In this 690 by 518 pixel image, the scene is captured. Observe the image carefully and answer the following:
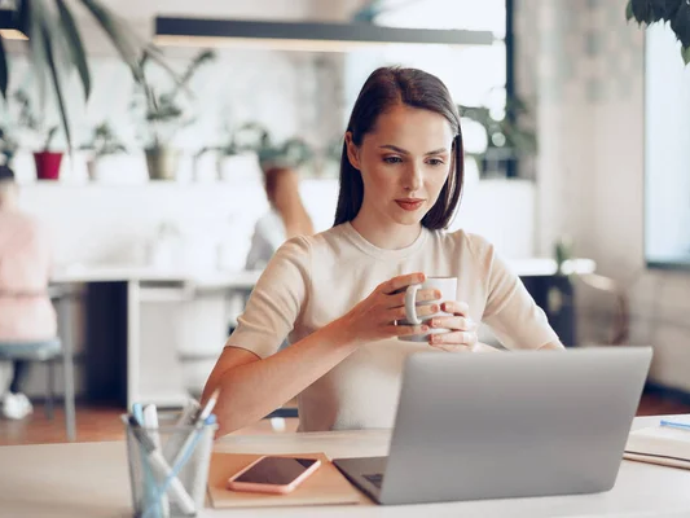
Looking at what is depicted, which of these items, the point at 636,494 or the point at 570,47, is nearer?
the point at 636,494

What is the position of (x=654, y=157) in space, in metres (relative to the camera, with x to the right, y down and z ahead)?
(1.67, -0.55, 5.45)

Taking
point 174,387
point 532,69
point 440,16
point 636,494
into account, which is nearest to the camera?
point 636,494

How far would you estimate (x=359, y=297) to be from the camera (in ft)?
5.65

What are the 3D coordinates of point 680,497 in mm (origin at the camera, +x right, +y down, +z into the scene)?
(386, 275, 1161)

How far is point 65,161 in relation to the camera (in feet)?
17.8

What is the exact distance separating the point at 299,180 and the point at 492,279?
3.50m

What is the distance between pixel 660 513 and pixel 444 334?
0.41 meters

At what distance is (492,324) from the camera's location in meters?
1.84

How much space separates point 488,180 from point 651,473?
483cm

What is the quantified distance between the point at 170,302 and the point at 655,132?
2.74 m

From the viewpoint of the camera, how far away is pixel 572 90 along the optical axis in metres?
6.08

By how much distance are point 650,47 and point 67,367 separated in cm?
342

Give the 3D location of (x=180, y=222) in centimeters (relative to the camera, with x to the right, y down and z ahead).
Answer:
(-88, -20, 541)

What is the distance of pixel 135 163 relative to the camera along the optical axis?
5433 mm

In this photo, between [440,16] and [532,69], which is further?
[440,16]

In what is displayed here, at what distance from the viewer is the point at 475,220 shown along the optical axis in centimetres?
590

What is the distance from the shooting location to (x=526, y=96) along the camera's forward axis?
621cm

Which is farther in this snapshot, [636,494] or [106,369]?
[106,369]

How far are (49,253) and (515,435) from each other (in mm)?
3721

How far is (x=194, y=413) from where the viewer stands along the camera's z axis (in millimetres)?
1075

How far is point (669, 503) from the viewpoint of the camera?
1.14 metres

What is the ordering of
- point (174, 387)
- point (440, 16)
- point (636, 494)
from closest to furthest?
point (636, 494) < point (174, 387) < point (440, 16)
